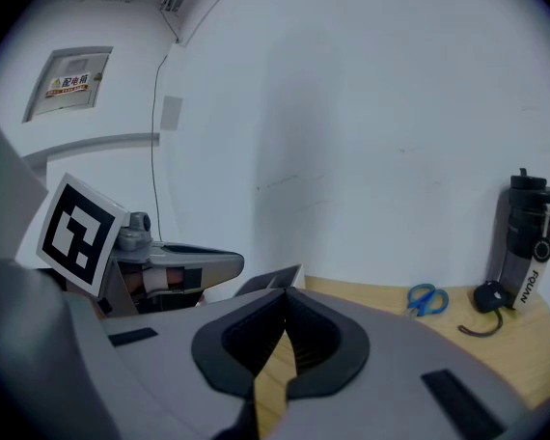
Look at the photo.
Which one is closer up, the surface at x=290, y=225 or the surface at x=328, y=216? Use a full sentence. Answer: Measured from the camera, the closer of the surface at x=290, y=225 and the surface at x=328, y=216 is the surface at x=328, y=216.
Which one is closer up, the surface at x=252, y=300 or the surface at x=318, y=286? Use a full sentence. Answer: Measured from the camera, the closer of the surface at x=252, y=300 and the surface at x=318, y=286 is the surface at x=252, y=300.
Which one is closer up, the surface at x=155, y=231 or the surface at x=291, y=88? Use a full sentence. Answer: Measured from the camera, the closer of the surface at x=155, y=231 and the surface at x=291, y=88 is the surface at x=291, y=88.
